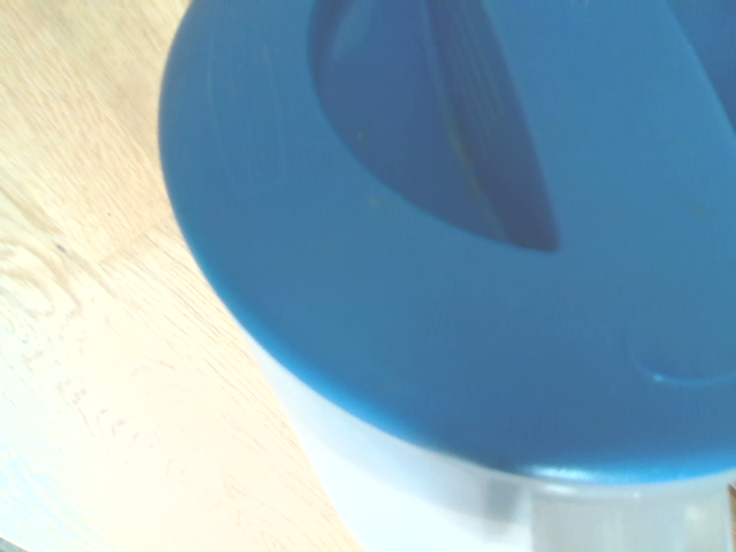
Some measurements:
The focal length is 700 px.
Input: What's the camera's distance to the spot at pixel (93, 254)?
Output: 35.2cm
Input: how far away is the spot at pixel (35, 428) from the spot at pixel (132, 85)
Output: 20.9cm
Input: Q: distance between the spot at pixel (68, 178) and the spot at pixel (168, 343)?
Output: 11.3cm
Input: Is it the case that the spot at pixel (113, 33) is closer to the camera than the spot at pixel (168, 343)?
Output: yes
